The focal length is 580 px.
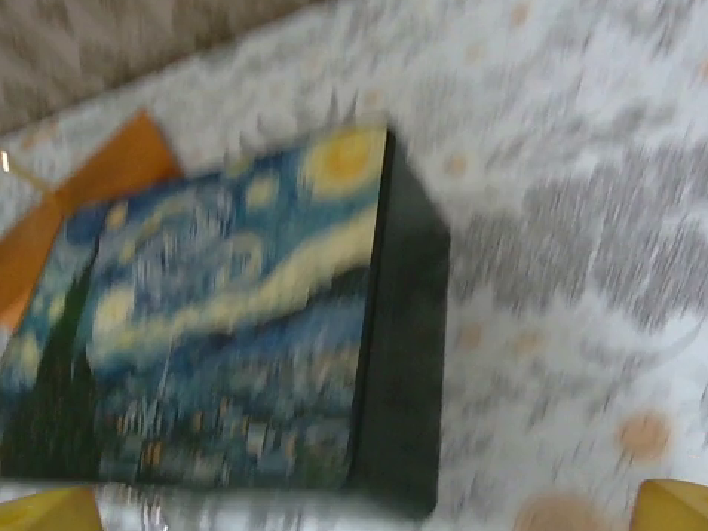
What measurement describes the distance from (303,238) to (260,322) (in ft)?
0.14

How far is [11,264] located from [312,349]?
43.4 centimetres

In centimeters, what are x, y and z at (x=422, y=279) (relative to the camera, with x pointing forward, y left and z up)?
(28.2, -3.3, -0.7)

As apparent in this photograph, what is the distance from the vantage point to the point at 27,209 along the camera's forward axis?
62.4cm

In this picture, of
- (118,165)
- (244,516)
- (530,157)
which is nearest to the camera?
(244,516)

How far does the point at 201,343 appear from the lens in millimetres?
263

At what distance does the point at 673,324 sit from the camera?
0.829ft

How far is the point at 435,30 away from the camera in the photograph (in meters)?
0.44

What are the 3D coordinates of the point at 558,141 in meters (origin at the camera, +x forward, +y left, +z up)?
(0.335, -0.118, 0.071)

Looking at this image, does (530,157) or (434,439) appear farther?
(530,157)

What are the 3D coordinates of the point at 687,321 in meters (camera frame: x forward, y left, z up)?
(0.250, -0.147, -0.024)

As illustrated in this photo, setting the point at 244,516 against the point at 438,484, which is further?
the point at 244,516

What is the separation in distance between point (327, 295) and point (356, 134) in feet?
0.29

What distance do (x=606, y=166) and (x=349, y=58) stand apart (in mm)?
247

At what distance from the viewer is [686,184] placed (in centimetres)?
28.3

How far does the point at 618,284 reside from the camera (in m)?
0.27

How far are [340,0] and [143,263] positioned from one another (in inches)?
13.30

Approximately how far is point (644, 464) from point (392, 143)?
176 mm

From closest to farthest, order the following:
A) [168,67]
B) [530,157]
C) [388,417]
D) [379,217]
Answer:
[388,417], [379,217], [530,157], [168,67]

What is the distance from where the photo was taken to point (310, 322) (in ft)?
0.78

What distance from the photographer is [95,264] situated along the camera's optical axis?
339mm

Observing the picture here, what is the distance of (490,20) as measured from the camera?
41.9 cm
